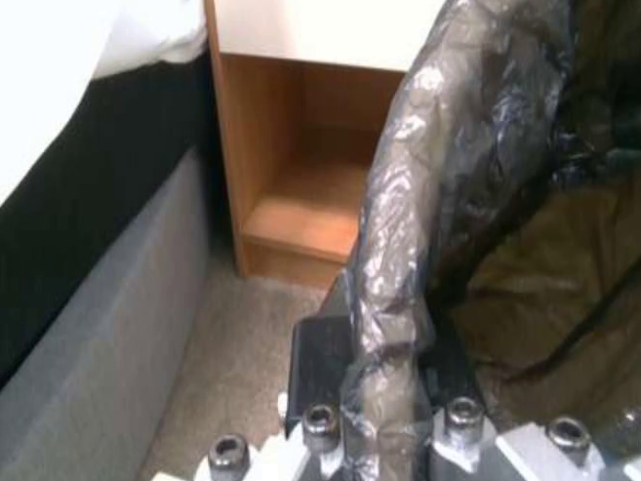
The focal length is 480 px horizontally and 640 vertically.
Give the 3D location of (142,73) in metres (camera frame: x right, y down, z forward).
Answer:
(-0.181, -0.126, 0.494)

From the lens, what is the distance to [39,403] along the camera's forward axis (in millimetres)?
361

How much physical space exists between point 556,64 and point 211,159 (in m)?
0.548

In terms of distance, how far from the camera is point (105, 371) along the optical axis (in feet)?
1.401

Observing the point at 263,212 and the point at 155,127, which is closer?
the point at 155,127

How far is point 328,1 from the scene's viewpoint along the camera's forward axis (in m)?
0.512

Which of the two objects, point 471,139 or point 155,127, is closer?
point 471,139

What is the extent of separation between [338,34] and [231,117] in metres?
0.191

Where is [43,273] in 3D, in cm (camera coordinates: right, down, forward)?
(-22.4, 2.0, 38.3)

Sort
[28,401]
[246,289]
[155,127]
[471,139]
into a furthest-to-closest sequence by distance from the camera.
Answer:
[246,289] > [155,127] > [28,401] > [471,139]

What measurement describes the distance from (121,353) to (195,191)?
20.0cm

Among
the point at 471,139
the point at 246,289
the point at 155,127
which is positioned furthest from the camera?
the point at 246,289

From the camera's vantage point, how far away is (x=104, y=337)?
1.377 ft

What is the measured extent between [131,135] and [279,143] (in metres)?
0.358

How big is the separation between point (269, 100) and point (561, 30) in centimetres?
63.6

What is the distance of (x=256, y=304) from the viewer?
662mm

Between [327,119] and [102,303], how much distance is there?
591 mm

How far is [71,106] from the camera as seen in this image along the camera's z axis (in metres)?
0.260

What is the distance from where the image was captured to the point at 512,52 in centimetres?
15.0

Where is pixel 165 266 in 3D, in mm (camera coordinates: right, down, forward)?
(-168, 22, 514)

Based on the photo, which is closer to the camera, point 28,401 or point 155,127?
point 28,401

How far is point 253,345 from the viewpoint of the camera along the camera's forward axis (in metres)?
0.615

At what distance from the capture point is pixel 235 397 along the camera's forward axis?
563 mm
